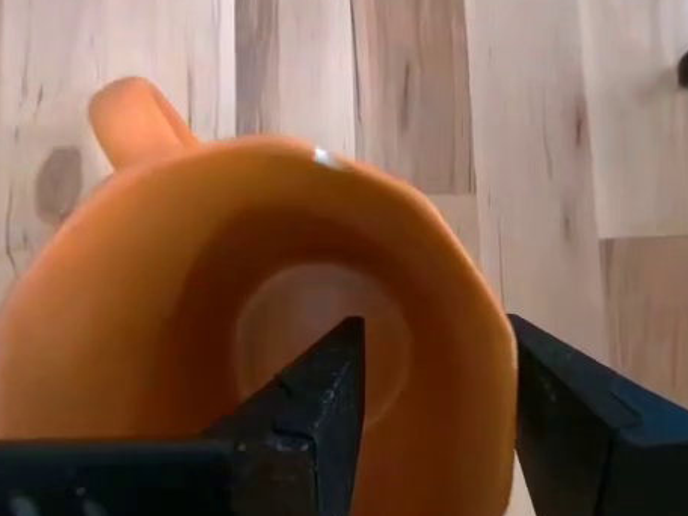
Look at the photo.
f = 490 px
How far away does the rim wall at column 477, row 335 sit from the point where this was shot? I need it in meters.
approximately 0.086 meters

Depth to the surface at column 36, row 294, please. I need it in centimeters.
approximately 8.5 centimeters

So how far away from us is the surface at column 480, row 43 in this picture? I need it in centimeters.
approximately 18.0 centimeters

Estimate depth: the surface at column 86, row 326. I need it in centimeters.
approximately 9.5 centimeters

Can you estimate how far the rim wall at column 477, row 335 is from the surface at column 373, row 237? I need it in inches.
approximately 1.6 inches

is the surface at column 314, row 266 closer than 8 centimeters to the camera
no

